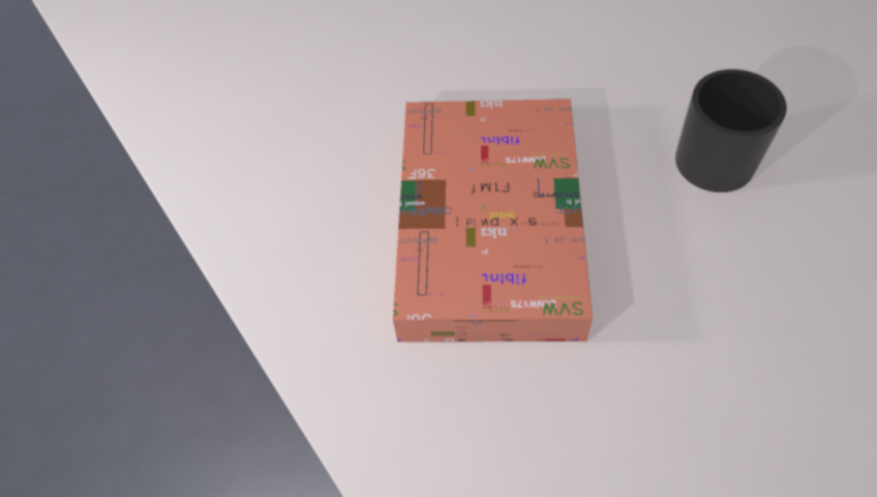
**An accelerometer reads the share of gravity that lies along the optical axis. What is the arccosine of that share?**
33°

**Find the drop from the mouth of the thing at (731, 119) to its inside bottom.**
6 cm

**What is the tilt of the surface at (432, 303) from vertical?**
90°

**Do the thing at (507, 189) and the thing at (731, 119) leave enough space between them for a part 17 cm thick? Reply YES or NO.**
NO

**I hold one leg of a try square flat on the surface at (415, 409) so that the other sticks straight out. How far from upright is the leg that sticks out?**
0°

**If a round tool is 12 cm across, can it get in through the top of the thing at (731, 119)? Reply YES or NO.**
NO

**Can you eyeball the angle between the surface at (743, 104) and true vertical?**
2°

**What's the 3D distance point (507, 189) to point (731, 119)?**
20 cm

